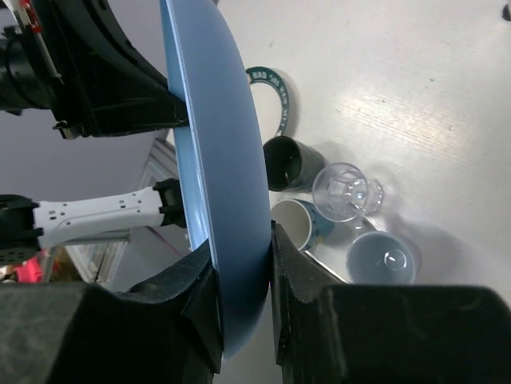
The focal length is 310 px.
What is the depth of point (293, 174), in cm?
55.9
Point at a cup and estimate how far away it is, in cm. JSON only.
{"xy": [306, 227], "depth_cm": 48.7}
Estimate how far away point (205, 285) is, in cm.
8.6
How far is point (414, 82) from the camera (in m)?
0.470
